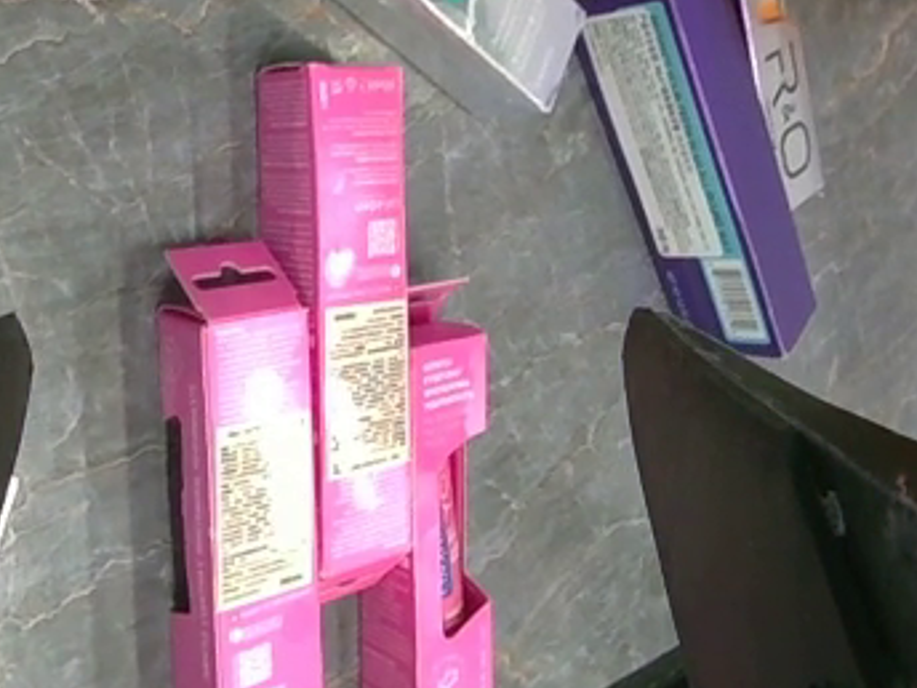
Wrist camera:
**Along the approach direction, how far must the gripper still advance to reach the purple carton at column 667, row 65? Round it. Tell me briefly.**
23 centimetres along the approach axis.

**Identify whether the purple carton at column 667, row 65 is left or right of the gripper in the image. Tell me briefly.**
Right for the purple carton at column 667, row 65.

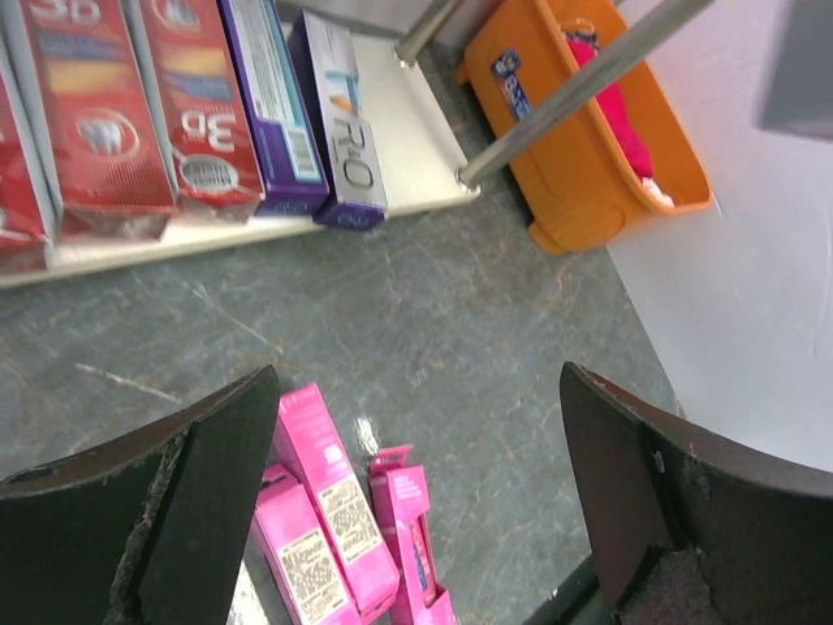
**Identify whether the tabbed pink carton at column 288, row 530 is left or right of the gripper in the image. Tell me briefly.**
Left for the tabbed pink carton at column 288, row 530.

